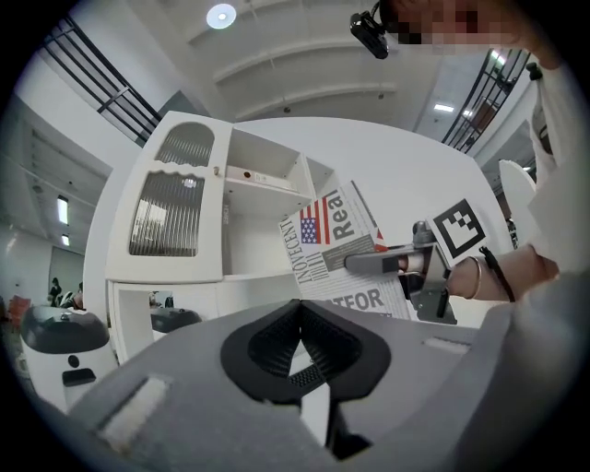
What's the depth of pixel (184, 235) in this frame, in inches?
11.9 inches
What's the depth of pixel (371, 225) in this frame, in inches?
7.7 inches
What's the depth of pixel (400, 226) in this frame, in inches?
25.3 inches
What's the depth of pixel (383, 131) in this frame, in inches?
42.6 inches
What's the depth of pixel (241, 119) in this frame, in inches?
123.9 inches
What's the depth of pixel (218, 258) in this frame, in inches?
12.8 inches
